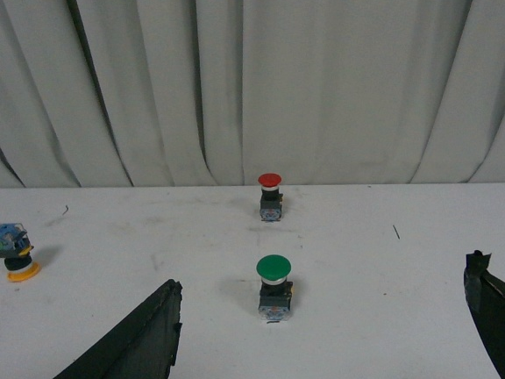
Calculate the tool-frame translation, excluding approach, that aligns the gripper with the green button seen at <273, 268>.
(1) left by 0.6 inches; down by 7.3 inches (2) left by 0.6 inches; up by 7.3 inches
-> 1
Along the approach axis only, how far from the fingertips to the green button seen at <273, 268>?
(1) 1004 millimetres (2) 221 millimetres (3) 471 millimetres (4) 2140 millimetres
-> 2
